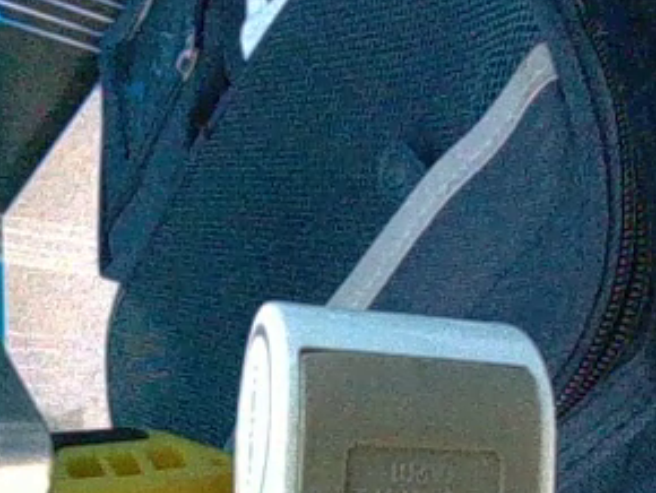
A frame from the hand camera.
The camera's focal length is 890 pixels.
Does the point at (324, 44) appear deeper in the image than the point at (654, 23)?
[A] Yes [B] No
[A]
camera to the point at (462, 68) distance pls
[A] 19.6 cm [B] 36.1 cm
[A]
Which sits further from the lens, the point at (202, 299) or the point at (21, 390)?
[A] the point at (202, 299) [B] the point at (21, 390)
[A]
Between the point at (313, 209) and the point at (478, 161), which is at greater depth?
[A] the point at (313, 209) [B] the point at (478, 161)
[A]
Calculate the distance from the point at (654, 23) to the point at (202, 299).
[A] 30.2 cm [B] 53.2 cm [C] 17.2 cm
[C]
